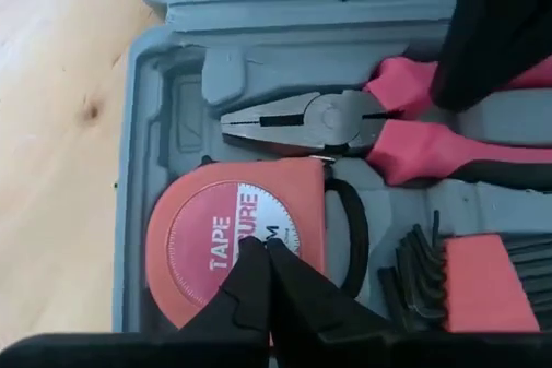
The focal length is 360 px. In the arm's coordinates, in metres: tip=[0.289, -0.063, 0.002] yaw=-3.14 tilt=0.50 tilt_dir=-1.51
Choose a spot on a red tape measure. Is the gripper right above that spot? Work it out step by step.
Red tape measure: at (206, 236)
Spot straight below the gripper: (262, 261)
Error right in the picture: about -0.017 m
Error up in the picture: about 0.008 m
Picture right, in the arm's axes = (cos(yaw), sin(yaw)) = (cos(-3.14), sin(-3.14)) = (-1.000, -0.002)
Picture up, in the arm's axes = (-sin(yaw), cos(yaw)) = (0.002, -1.000)
Move = error right * picture right + error up * picture up = -0.017 * (-1.000, -0.002) + 0.008 * (0.002, -1.000) = (0.017, -0.008) m
Goal = tip + move = (0.289, -0.063) + (0.017, -0.008) = (0.306, -0.071) m
Distance to move = sqrt(0.017^2 + (-0.008)^2) = 0.019 m
Lined up (within 0.02 m)? 0.019 < 0.02, so yes
